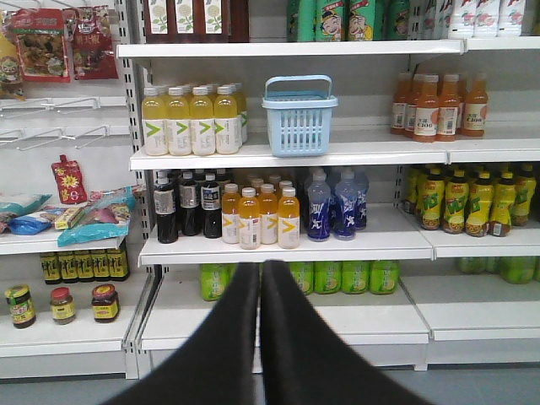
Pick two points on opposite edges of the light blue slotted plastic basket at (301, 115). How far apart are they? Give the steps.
Real size ≈ 17.2 cm
Edge pixels: (266, 117), (332, 114)
Size in pixels = √((332 - 266)² + (117 - 114)²) = 66 px
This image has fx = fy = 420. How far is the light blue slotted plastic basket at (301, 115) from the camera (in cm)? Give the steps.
Distance = focal length × real size / size in pixels = 420 × 17.2 / 66 = 109.5 cm
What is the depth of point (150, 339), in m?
1.266
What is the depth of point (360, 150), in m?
1.195
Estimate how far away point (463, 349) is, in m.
1.311
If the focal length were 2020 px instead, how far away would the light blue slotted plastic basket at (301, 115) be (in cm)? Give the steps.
Distance = focal length × real size / size in pixels = 2020 × 17.2 / 66 = 526.4 cm
